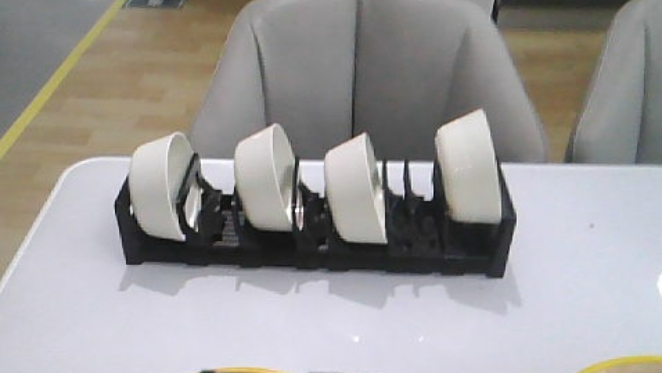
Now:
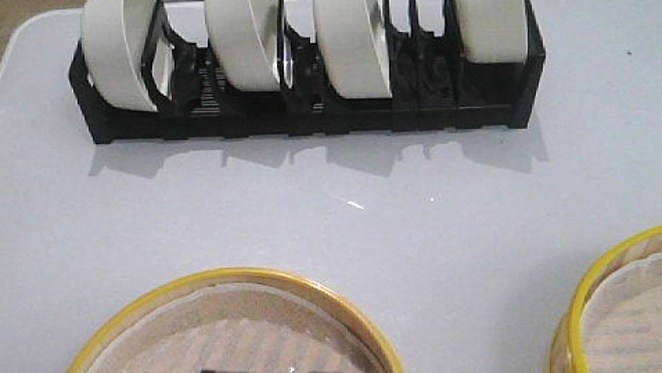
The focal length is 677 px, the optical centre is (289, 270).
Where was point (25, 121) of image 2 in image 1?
[67, 242]
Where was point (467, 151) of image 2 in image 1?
[451, 294]
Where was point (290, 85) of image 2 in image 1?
[300, 227]
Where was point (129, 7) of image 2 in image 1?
[171, 155]
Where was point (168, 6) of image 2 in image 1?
[202, 160]
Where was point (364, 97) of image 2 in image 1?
[364, 242]
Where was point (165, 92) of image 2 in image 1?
[193, 225]
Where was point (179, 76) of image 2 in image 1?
[205, 215]
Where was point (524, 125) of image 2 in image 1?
[500, 275]
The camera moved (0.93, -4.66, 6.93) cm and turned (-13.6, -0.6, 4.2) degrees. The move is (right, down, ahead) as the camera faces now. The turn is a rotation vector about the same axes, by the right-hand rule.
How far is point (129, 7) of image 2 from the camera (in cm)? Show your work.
Same point in image 1: (171, 155)
Lens distortion: small
Corrected for the turn = (171, 155) rotated by (13.6, 0.6, -4.2) degrees = (155, -10)
Shift in x = 155 - 129 = 26 px
Pixels from centre = 155 - 289 = -134 px
Depth = (focal length * move right - pixels from centre * move ahead) / shift = (677 * 0.93 - (-134) * 6.93) / 26 = (629.61 - (-928.62)) / 26 = 1558.23 / 26 = 59.9 cm
